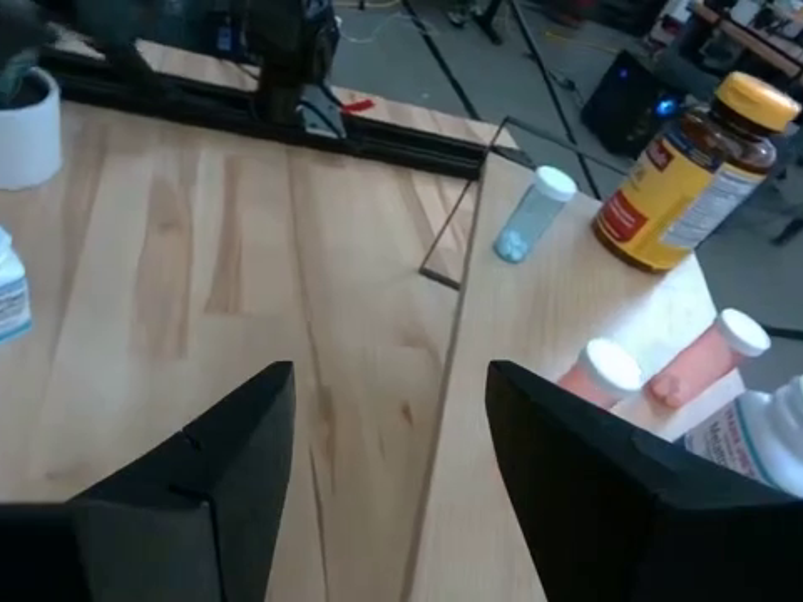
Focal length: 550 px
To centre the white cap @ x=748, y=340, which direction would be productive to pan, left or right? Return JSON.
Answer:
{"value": "right"}
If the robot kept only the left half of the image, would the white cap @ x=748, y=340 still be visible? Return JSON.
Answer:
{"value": "no"}
